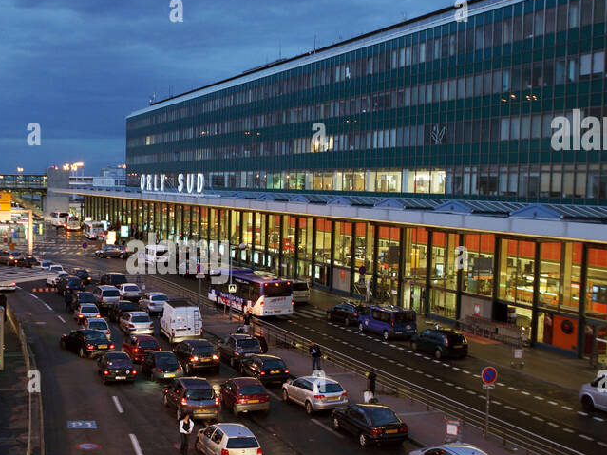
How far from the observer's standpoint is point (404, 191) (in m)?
66.5

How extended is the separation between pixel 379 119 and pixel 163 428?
159 feet

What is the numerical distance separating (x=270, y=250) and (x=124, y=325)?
116ft

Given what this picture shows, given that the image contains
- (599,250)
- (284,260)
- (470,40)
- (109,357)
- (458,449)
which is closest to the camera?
(458,449)

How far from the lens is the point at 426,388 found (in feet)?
106

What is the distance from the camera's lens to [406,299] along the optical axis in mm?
55571

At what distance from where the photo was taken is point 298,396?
28.8 metres

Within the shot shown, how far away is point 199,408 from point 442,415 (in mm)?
8619

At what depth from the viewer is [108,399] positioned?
2937cm

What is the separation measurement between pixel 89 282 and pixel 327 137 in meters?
27.9

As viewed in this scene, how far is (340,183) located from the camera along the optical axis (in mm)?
76302

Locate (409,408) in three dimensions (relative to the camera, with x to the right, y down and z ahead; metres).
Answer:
(3.84, 6.67, 28.79)

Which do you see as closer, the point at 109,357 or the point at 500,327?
the point at 109,357

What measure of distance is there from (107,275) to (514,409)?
45.7 meters

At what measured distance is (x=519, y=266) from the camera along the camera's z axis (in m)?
46.0

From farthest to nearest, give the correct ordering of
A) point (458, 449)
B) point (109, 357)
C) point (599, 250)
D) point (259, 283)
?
point (259, 283), point (599, 250), point (109, 357), point (458, 449)

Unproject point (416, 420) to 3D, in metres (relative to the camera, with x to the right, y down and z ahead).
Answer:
(3.87, 6.71, 27.26)

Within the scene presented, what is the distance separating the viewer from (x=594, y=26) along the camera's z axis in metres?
49.2

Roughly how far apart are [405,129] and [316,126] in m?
15.3

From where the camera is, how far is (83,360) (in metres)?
37.2

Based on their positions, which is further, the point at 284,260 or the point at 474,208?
the point at 284,260

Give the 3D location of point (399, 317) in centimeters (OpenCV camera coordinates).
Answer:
(517, 504, 4370)

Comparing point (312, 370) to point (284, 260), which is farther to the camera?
point (284, 260)
